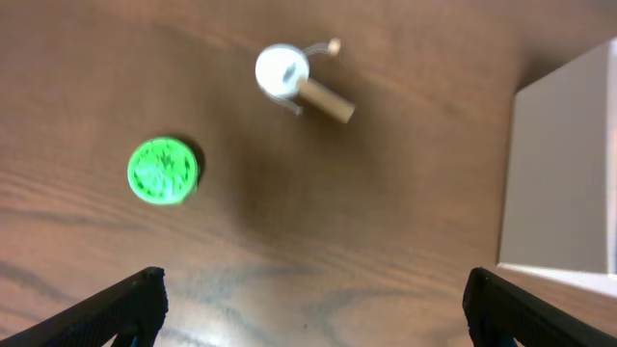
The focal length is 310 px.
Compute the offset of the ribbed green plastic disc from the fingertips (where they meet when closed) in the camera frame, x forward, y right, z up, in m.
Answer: 0.148, -0.113, 0.038
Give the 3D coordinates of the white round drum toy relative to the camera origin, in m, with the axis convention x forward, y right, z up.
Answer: 0.289, -0.027, 0.099
